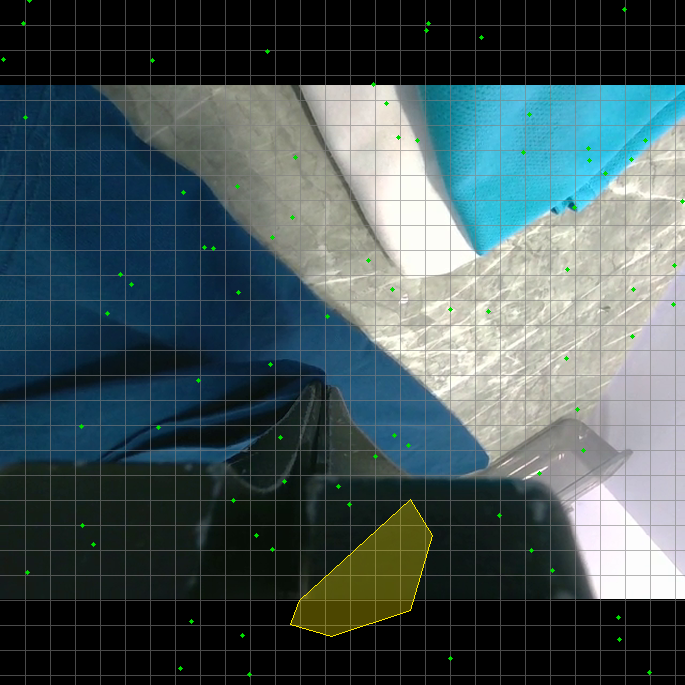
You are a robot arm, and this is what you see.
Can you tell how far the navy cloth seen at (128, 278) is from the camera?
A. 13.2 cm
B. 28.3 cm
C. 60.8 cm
A. 13.2 cm

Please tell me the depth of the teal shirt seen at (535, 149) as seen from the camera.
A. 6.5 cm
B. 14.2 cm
B. 14.2 cm

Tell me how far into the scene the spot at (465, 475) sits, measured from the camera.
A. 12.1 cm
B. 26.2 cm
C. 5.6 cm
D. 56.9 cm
D. 56.9 cm

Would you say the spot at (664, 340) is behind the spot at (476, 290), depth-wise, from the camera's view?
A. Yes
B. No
A. Yes

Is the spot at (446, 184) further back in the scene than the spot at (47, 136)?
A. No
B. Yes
B. Yes

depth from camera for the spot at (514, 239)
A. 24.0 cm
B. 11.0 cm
A. 24.0 cm

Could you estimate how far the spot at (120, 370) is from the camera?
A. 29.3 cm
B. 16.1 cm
B. 16.1 cm

